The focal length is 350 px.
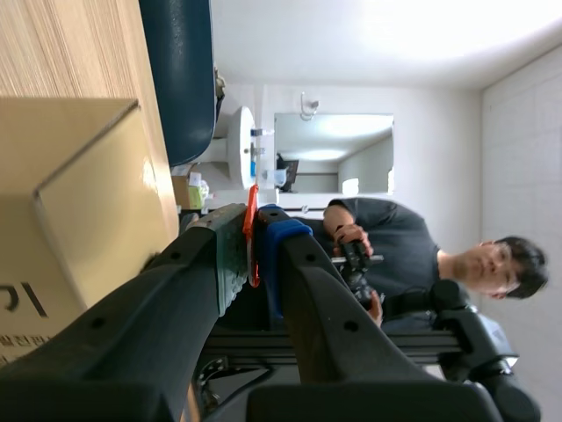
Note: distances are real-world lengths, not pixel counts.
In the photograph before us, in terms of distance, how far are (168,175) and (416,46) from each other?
2055 millimetres

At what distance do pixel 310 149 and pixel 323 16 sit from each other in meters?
1.41

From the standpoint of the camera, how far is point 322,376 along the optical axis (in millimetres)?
64

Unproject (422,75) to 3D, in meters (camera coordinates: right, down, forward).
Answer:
(1.001, -0.979, 2.501)

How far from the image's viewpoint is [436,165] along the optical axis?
2.73 m

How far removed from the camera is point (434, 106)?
271.7cm

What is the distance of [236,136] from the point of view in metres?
2.38

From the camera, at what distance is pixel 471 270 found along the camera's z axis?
1.14m

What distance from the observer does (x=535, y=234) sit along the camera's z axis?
219.1 centimetres

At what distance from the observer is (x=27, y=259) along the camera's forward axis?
127 millimetres

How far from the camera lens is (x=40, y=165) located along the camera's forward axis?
4.92 inches

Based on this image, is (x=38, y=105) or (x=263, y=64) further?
(x=263, y=64)

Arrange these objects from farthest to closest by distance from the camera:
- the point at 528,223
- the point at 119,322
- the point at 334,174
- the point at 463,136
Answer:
the point at 334,174 > the point at 463,136 > the point at 528,223 > the point at 119,322

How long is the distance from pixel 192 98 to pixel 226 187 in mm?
2069

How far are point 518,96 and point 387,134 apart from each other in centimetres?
92.5

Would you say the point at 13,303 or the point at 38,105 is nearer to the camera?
the point at 13,303

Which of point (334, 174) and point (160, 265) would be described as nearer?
point (160, 265)

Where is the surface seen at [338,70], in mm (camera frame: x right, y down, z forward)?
(375, -990, 2460)

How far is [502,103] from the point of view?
8.163 feet

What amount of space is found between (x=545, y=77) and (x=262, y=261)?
2.73 meters

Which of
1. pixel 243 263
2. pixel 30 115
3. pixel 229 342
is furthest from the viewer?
pixel 229 342

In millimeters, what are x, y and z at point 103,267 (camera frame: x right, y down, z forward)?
(-86, 28, 160)

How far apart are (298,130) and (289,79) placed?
0.44 metres
